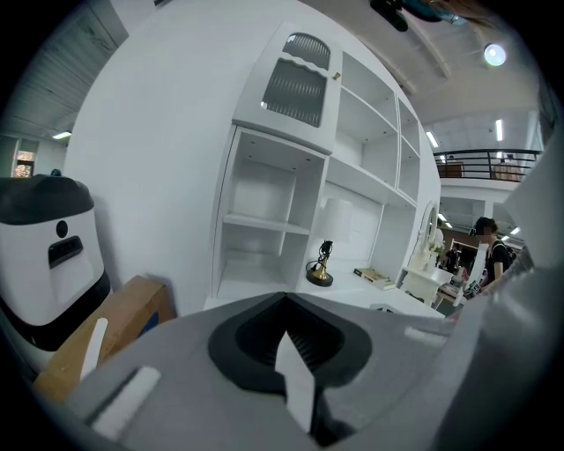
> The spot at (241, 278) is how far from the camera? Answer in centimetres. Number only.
48.2
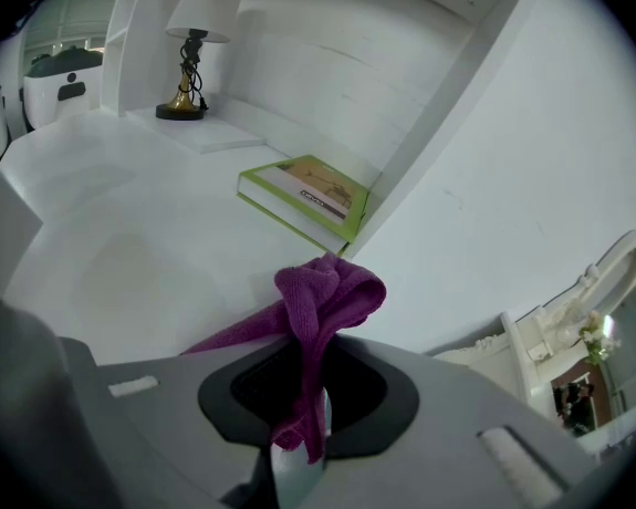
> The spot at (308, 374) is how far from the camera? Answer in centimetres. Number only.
9.1
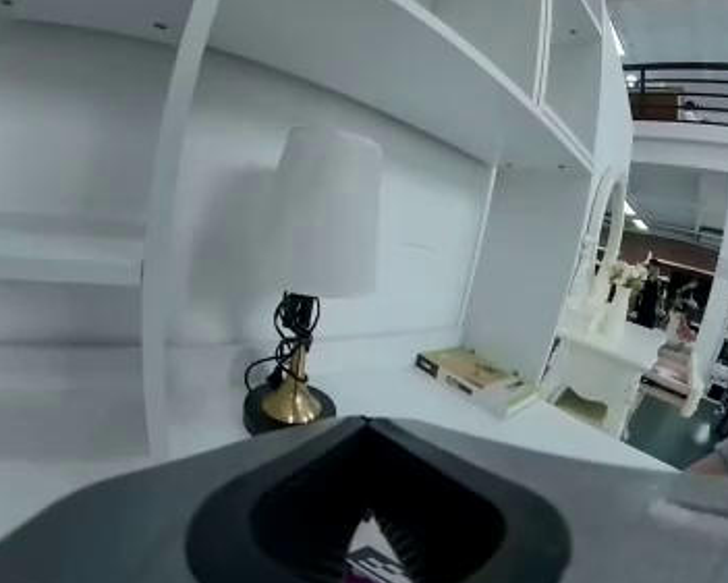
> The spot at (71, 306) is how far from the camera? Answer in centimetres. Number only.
32.3
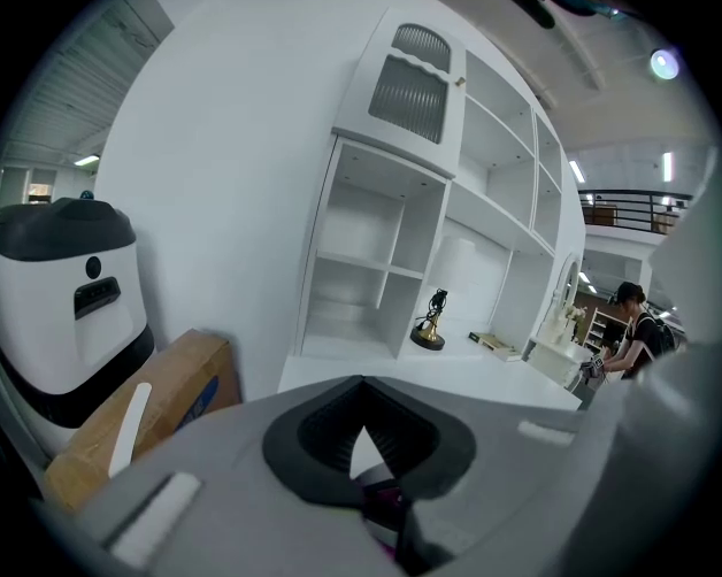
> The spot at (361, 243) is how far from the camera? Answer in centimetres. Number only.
59.1
